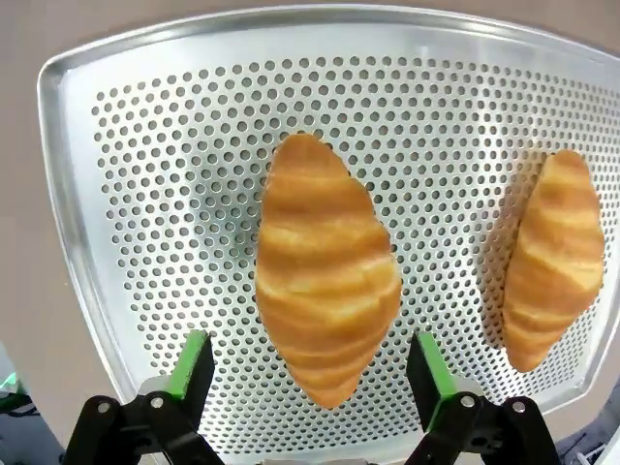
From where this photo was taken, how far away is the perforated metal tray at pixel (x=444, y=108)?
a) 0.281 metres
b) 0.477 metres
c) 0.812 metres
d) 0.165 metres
d
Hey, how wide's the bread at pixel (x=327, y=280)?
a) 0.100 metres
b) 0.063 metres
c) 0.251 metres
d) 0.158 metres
b
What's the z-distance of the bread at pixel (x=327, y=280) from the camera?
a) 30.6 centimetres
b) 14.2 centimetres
b
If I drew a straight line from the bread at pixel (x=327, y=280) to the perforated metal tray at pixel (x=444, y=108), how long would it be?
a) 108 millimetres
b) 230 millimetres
a
